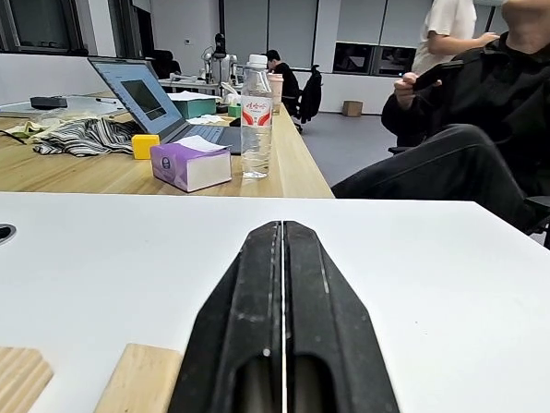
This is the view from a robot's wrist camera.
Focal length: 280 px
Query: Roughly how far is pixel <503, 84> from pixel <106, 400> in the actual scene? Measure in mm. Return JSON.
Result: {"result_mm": 1130}
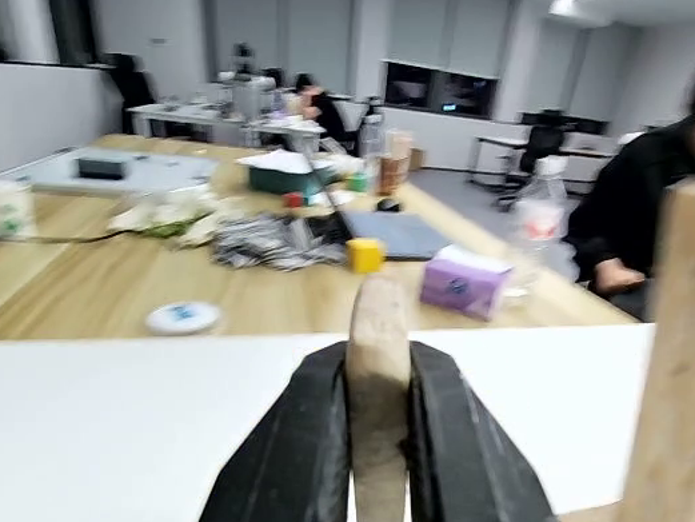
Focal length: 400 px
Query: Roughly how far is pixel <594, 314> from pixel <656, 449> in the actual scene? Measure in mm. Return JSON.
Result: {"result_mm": 527}
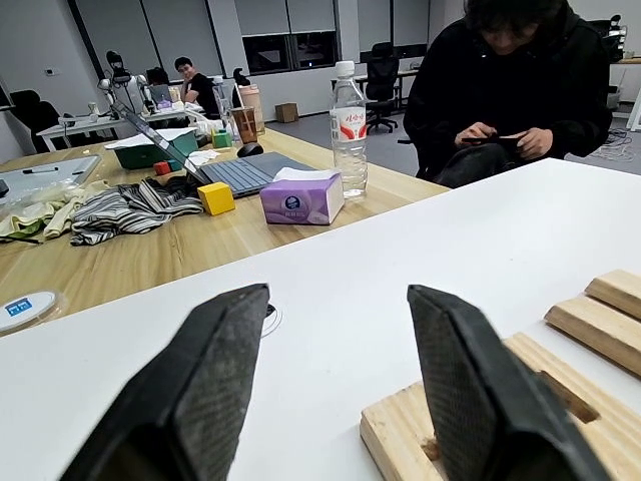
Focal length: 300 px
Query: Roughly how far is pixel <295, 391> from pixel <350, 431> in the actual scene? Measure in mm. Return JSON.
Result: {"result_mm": 51}
